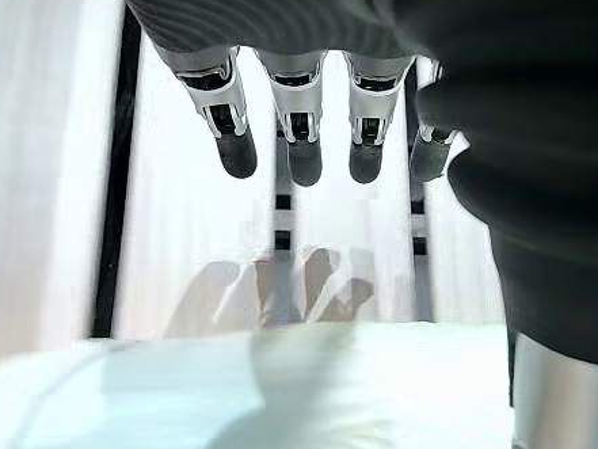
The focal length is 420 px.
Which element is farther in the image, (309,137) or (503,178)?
(309,137)

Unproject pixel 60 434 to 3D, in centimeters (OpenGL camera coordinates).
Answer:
(-7.9, -7.0, -14.3)

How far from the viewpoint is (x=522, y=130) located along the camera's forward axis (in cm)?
5.6

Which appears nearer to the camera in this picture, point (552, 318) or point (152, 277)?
point (552, 318)

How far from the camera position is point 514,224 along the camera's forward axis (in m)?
0.062

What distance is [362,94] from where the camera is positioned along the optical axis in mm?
154

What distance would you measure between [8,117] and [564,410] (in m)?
0.243

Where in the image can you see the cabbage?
[236,445]

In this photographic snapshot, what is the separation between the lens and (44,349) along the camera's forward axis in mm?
192

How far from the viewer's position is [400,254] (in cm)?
25.4

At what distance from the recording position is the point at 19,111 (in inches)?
8.61

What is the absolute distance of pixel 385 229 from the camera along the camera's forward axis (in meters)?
0.257

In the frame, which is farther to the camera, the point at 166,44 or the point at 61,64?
the point at 61,64

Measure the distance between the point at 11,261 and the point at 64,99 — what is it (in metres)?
0.089

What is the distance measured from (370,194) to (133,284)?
5.57 inches

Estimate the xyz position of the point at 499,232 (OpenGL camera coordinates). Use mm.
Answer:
(34, -1, -69)

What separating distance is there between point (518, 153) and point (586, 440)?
0.165 feet

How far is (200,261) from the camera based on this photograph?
0.743ft
